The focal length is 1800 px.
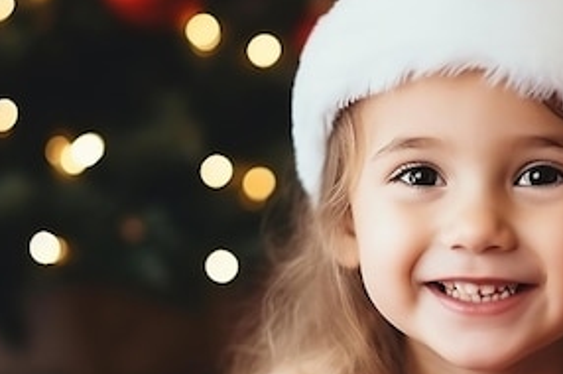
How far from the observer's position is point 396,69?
129 centimetres

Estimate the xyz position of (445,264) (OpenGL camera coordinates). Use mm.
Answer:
(117, -56, -1283)

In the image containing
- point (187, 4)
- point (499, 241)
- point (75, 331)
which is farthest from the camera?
point (75, 331)

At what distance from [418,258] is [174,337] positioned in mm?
1628

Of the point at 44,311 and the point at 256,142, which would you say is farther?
the point at 44,311

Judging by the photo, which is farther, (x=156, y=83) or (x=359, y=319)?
(x=156, y=83)

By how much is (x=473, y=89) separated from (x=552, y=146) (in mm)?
70

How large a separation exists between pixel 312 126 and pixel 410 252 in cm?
16

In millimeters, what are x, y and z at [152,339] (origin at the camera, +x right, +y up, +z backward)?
(-202, -240, -2847)

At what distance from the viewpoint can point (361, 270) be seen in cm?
142

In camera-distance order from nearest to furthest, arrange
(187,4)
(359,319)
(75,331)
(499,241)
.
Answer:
(499,241) < (359,319) < (187,4) < (75,331)

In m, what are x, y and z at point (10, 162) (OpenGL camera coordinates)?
(-0.34, 0.03, -2.33)

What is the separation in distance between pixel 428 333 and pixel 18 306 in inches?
46.1

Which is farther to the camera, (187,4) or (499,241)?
(187,4)

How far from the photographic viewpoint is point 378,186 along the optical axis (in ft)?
4.33

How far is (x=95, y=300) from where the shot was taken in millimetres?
2770

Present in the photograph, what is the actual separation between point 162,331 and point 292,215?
38.1 inches

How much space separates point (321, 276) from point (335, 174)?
13 centimetres

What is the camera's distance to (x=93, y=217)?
2253 mm

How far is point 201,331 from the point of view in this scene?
2.99 m

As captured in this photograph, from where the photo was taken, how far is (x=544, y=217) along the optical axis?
1266mm

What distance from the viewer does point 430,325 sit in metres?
1.31

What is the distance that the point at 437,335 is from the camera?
4.30 feet
